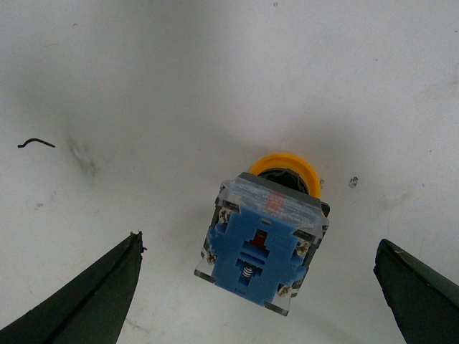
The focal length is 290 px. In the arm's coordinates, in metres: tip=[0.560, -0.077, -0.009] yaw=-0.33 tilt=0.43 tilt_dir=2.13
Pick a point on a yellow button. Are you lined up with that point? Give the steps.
Yellow button: at (265, 240)
Going straight down, the gripper lands at: (255, 236)
Gap right in the image ≈ 0.007 m
Gap up in the image ≈ 0.005 m
Image right, in the arm's axes = (cos(yaw), sin(yaw)) = (cos(-0.33), sin(-0.33)) = (0.946, -0.324)
Image up, in the arm's axes = (-sin(yaw), cos(yaw)) = (0.324, 0.946)
Move = gap right × image right + gap up × image up = 0.007 × (0.946, -0.324) + 0.005 × (0.324, 0.946) = (0.008, 0.002) m
Goal = tip + move = (0.560, -0.077) + (0.008, 0.002) = (0.568, -0.075) m
Length of the move = √(0.008² + 0.002²) = 0.008 m
Lined up (within 0.02 m)? 0.008 < 0.02, so yes
